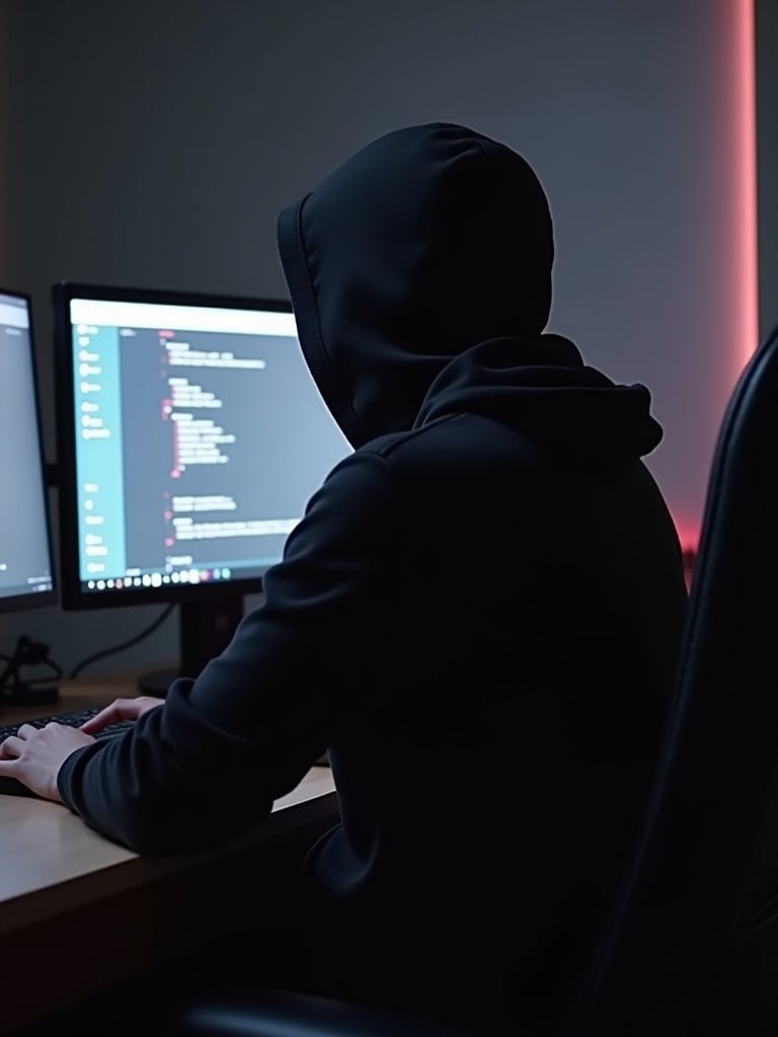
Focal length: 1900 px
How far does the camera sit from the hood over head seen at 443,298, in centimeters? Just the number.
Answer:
162.2
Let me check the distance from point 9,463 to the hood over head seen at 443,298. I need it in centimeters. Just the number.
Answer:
69.5
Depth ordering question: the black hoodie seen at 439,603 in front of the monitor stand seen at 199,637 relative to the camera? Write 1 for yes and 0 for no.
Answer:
1
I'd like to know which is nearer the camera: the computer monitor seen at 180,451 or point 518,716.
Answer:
point 518,716
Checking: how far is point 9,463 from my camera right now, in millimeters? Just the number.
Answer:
2120
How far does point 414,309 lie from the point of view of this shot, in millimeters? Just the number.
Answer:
1622
